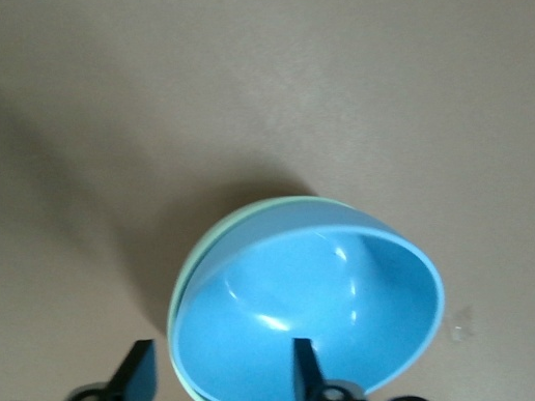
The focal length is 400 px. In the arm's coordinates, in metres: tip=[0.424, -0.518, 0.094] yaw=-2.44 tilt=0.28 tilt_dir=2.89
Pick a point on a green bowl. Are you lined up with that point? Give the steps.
Green bowl: pixel (180, 287)
Where the gripper would land: (207, 256)
Error right in the image ≈ -0.017 m
Error up in the image ≈ 0.009 m (measured in the arm's xy plane; from this camera angle, the point appears below the landing spot)
Image right, in the arm's axes = (cos(yaw), sin(yaw)) = (cos(-2.44), sin(-2.44)) = (-0.764, -0.645)
Image up, in the arm's axes = (-sin(yaw), cos(yaw)) = (0.645, -0.764)
Move = error right × image right + error up × image up = -0.017 × (-0.764, -0.645) + 0.009 × (0.645, -0.764) = (0.019, 0.004) m
Target = tip + move = (0.424, -0.518) + (0.019, 0.004) = (0.443, -0.514) m
Length of the move = √(0.019² + 0.004²) = 0.019 m
Lined up (within 0.02 m)? 0.019 < 0.02, so yes
